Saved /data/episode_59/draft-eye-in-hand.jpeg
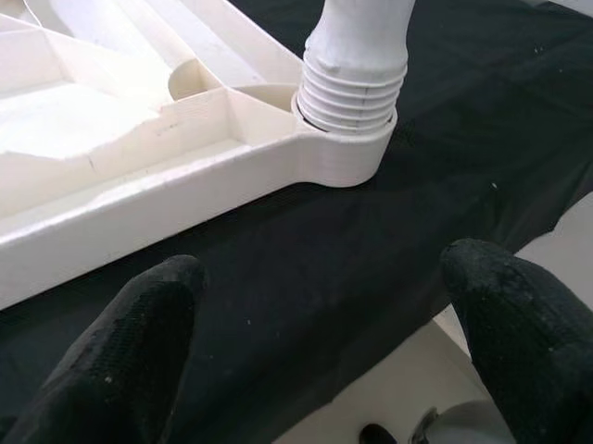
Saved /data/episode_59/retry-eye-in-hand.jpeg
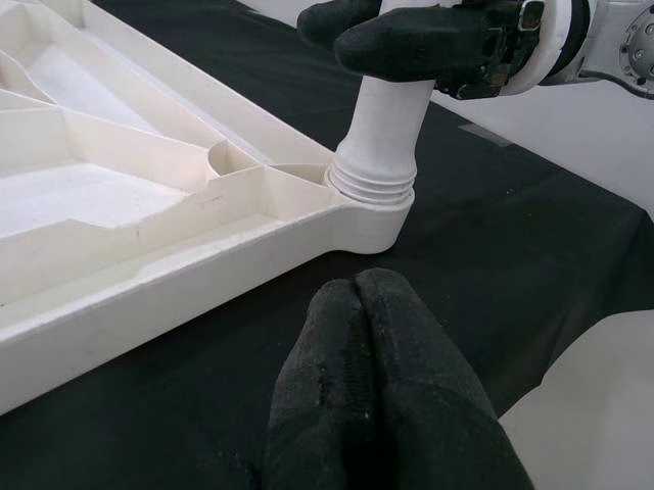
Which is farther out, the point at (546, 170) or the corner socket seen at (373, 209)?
the point at (546, 170)

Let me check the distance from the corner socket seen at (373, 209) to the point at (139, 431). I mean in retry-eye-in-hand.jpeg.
137 mm

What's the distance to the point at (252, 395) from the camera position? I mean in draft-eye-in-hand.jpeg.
187 mm

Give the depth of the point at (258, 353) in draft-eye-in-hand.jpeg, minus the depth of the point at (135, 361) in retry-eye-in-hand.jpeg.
32 mm

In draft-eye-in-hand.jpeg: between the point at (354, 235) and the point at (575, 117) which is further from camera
the point at (575, 117)

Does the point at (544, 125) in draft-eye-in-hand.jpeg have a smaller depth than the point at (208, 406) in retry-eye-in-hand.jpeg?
no

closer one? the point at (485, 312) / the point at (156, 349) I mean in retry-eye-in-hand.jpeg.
the point at (156, 349)

